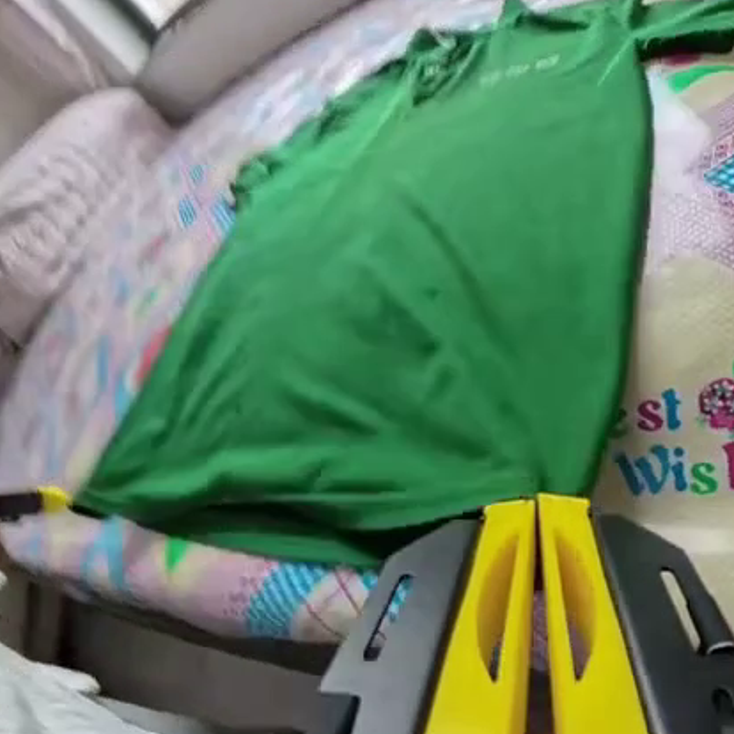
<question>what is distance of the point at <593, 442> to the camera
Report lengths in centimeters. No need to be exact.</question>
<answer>Looks like 25 centimeters.</answer>
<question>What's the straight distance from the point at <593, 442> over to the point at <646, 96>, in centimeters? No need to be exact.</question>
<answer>It's about 38 centimeters.</answer>
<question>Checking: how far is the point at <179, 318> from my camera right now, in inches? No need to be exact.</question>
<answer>30 inches or so.</answer>
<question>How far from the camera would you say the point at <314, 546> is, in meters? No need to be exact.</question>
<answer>0.36 meters from the camera.</answer>
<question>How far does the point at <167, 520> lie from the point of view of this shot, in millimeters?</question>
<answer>Estimated at 528 millimeters.</answer>
